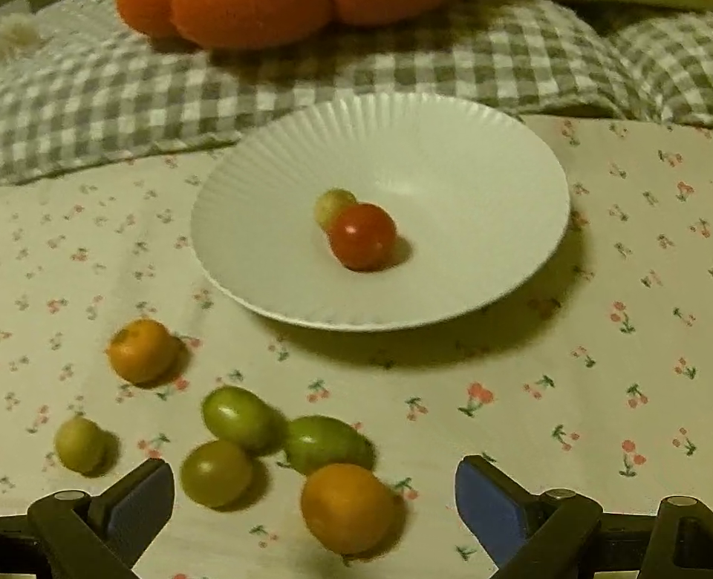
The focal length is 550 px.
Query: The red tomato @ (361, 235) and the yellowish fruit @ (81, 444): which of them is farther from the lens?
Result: red tomato
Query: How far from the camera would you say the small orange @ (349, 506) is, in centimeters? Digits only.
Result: 19.2
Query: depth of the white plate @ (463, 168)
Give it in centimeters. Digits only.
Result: 34.2
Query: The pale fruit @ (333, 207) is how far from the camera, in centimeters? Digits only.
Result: 32.0
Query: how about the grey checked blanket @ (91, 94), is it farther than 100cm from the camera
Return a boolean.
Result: false
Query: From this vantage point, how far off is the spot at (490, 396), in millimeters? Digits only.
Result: 249
